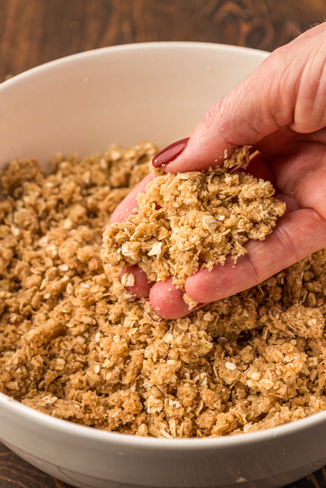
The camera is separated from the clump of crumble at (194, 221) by 289 mm.
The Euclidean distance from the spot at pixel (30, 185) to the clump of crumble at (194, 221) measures 127 mm.
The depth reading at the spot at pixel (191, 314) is 306 mm.
